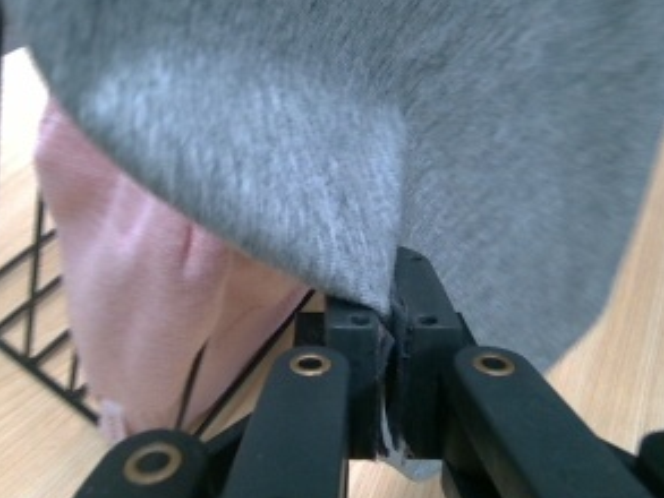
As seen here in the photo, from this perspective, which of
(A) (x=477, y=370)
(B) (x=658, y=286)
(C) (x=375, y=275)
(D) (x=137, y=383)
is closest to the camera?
(A) (x=477, y=370)

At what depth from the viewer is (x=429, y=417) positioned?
83 mm

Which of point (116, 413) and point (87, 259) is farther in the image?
point (116, 413)

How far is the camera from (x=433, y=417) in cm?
8.3

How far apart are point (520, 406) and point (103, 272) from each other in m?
0.136

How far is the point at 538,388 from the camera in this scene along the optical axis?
2.61 inches

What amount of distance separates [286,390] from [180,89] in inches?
2.38

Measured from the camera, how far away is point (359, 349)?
81mm

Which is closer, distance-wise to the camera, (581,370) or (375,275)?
(375,275)

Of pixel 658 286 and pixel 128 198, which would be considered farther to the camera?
pixel 658 286

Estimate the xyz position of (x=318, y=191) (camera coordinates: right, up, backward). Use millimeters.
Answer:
(-2, 10, -88)

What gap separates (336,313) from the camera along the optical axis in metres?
0.087

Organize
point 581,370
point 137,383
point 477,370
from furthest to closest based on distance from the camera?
1. point 581,370
2. point 137,383
3. point 477,370

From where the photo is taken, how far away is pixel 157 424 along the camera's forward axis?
205 mm

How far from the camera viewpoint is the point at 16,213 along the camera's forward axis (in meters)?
0.310

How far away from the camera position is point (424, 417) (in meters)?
0.083

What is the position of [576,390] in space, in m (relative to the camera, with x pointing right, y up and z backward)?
(0.141, -0.082, -0.284)

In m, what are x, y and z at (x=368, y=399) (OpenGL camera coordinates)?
(0.006, -0.025, -0.082)

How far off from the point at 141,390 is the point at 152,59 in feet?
0.449

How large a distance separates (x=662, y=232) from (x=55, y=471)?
1.394ft

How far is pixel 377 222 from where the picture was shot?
0.093m

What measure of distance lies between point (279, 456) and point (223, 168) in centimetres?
5.9

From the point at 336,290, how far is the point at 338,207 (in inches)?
0.61
